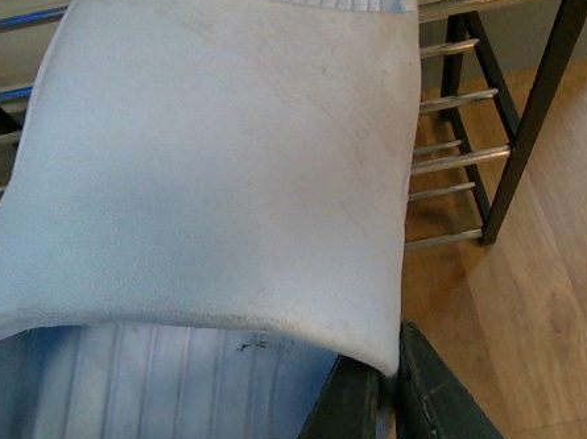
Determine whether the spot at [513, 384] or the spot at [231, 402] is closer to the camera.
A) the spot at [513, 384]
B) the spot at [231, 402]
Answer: B
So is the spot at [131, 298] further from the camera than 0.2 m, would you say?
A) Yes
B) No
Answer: B
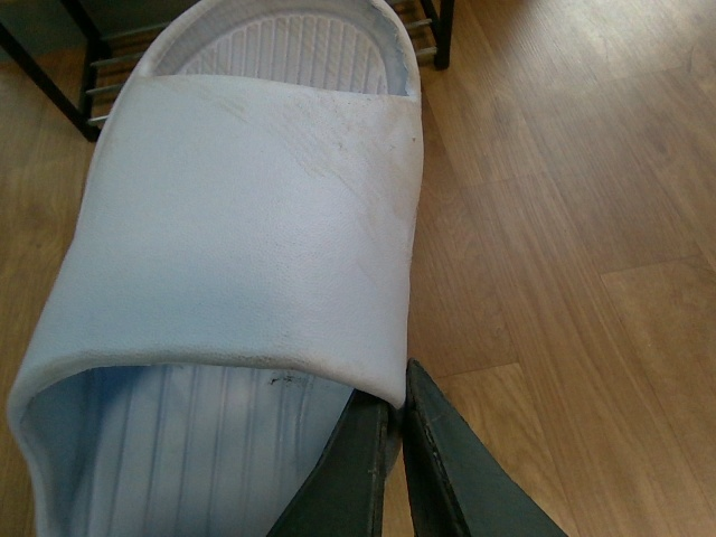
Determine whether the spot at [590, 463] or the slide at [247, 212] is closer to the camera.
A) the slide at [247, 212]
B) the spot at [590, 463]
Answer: A
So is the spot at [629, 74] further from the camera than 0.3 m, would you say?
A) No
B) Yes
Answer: B
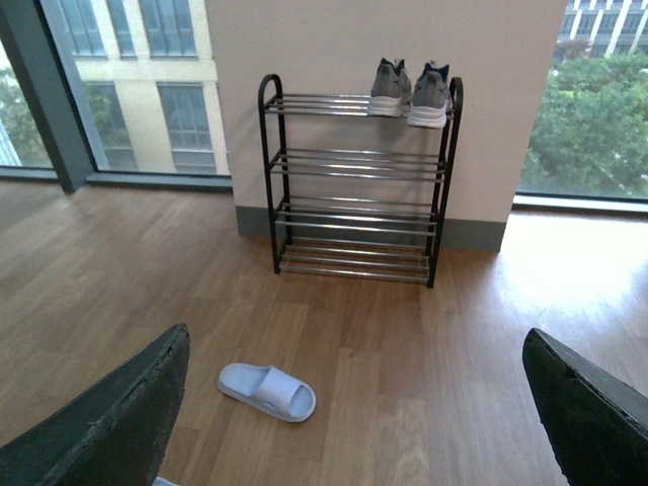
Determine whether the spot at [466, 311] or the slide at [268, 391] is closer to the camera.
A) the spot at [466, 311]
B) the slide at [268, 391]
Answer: B
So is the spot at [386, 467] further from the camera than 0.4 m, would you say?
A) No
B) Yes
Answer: B
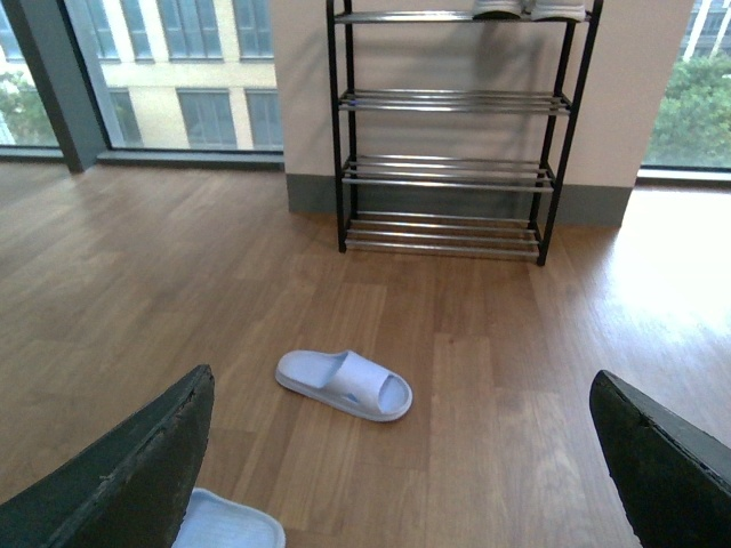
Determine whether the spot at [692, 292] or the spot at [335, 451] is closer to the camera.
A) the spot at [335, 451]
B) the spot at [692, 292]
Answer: A
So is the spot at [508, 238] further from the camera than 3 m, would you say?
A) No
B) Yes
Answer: A
